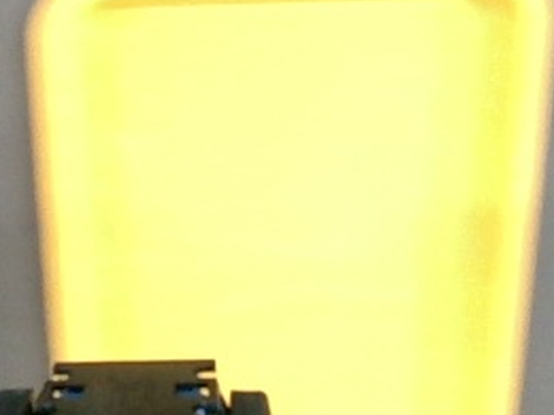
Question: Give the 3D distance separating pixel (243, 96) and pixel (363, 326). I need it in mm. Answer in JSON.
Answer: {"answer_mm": 162}

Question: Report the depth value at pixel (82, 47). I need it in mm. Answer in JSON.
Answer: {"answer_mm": 409}

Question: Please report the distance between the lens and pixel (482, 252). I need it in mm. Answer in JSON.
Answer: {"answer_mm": 502}

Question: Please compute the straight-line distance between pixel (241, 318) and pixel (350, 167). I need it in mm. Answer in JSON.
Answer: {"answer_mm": 109}

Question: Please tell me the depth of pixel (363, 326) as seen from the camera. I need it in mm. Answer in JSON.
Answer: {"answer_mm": 513}

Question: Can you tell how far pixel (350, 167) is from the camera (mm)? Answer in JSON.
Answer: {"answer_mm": 477}

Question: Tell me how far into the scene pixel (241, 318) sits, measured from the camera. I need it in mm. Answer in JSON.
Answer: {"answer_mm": 493}

